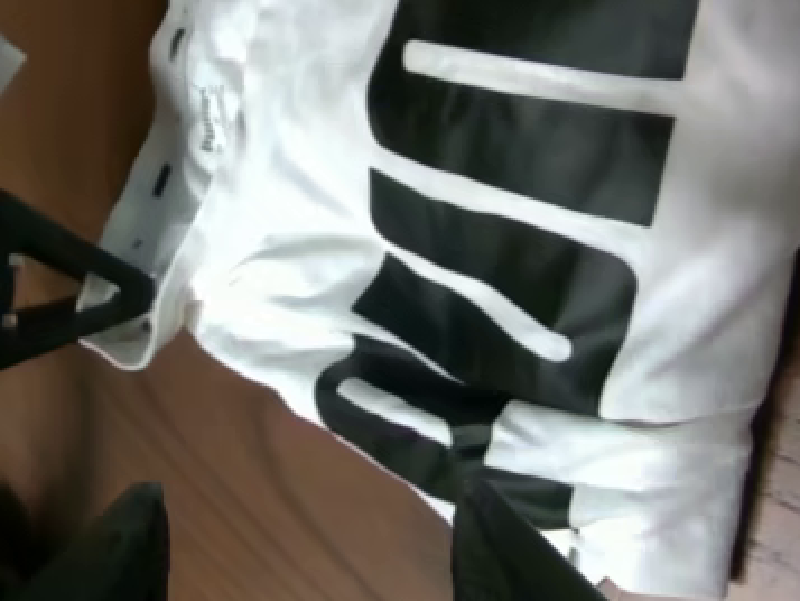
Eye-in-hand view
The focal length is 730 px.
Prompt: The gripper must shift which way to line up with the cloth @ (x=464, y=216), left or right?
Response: right

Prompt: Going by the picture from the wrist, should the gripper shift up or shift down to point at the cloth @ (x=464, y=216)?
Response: up

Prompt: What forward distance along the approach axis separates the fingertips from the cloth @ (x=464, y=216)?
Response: 0.086 m

